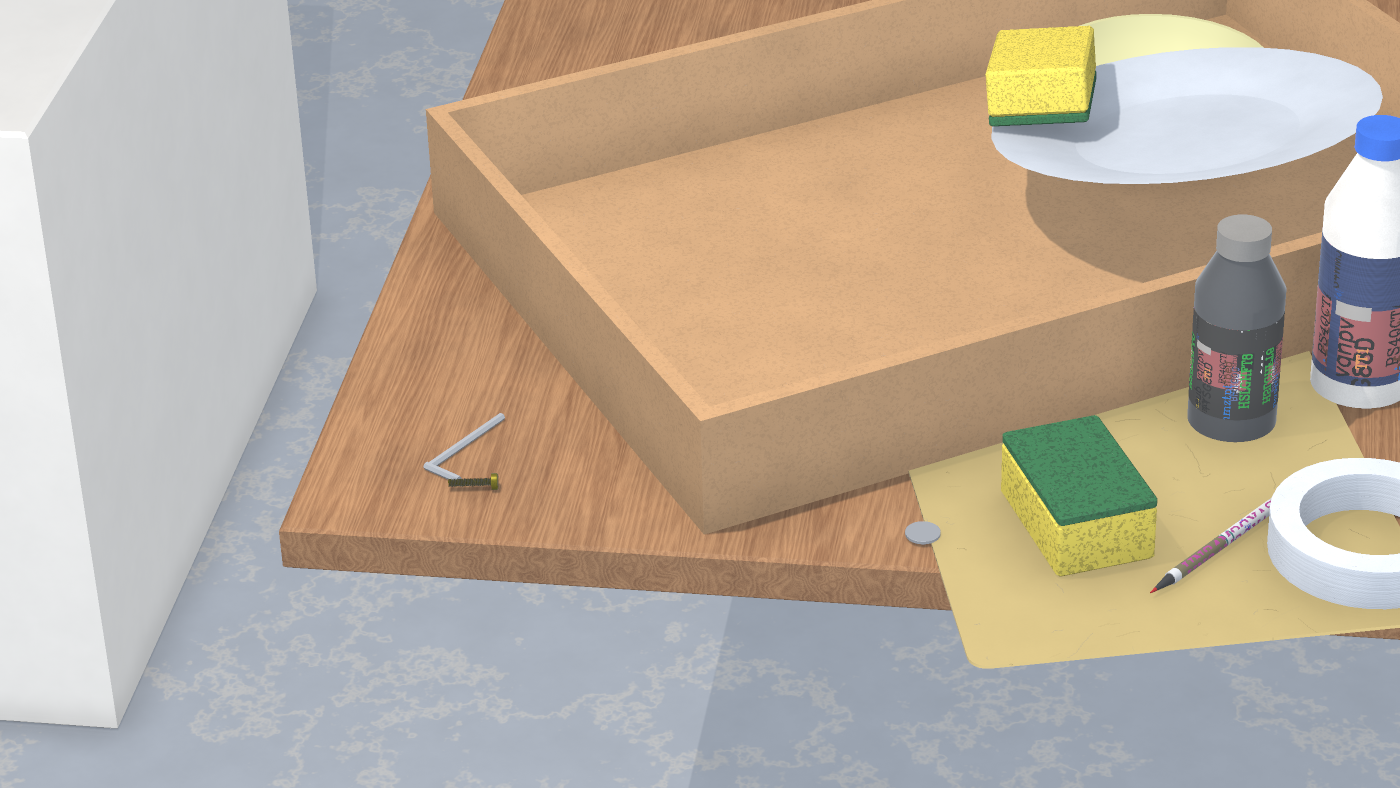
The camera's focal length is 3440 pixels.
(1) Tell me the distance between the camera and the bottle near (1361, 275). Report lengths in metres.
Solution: 1.93
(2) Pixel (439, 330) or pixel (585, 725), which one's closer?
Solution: pixel (439, 330)
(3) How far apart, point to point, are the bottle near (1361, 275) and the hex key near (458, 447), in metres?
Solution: 0.52
